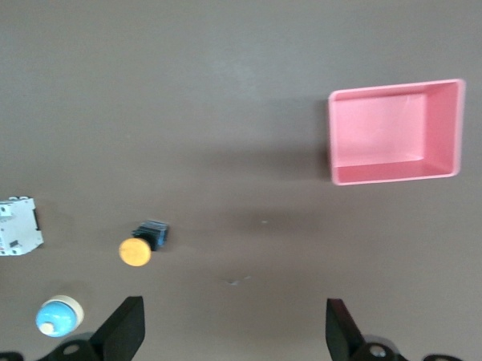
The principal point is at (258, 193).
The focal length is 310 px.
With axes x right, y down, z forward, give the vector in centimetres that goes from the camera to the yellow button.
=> (-16.0, 7.1, 39.7)
